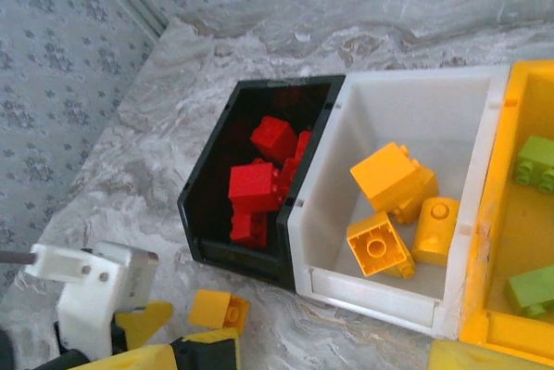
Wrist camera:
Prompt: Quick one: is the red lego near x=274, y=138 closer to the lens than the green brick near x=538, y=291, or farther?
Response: Farther.

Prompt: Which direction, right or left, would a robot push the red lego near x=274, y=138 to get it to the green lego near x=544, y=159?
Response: Right.

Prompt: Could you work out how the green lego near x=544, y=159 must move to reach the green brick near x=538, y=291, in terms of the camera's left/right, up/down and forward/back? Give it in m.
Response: Left by 0.025 meters, down by 0.084 meters and back by 0.031 meters.

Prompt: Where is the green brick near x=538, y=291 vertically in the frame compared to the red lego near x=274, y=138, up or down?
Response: Down.

